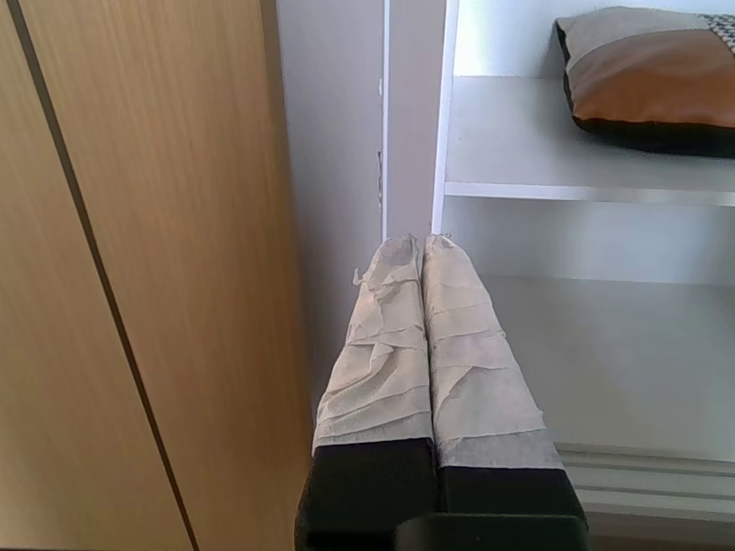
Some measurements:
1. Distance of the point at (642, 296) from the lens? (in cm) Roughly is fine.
121 cm
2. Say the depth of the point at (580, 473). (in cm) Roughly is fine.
87 cm
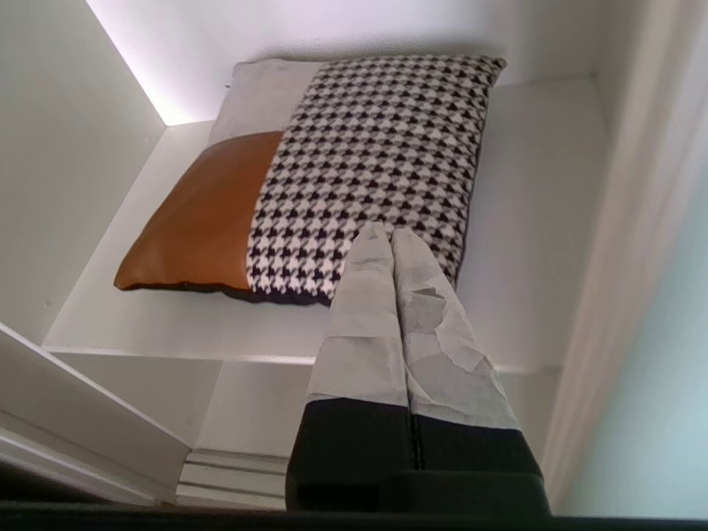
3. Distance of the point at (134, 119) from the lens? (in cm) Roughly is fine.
82 cm
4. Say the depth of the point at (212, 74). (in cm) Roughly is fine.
79 cm
